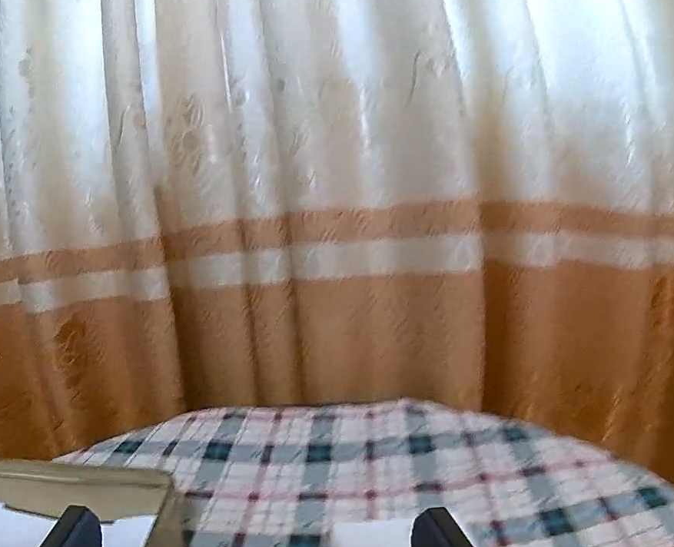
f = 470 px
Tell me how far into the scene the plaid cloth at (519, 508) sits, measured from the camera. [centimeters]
The camera is separated from the plaid cloth at (519, 508) by 26.5 cm.
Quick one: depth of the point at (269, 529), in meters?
From where the picture was taken, the point at (269, 529) is about 0.260 m away.
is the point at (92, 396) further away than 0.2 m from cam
yes
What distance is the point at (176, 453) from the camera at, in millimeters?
From the lens, the point at (176, 453) is about 342 mm away.
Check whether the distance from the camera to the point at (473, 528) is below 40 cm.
yes
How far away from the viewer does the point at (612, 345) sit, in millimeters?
The depth of the point at (612, 345) is 522 mm.
